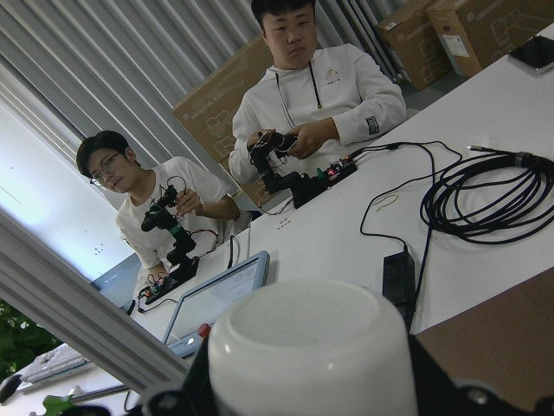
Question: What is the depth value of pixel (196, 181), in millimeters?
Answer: 1526

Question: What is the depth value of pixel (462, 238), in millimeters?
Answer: 657

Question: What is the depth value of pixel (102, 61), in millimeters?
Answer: 2959

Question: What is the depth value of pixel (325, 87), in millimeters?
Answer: 1322

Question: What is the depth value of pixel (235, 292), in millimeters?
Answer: 910

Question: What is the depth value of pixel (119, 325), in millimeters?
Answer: 445

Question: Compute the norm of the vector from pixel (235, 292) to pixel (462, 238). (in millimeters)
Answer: 497

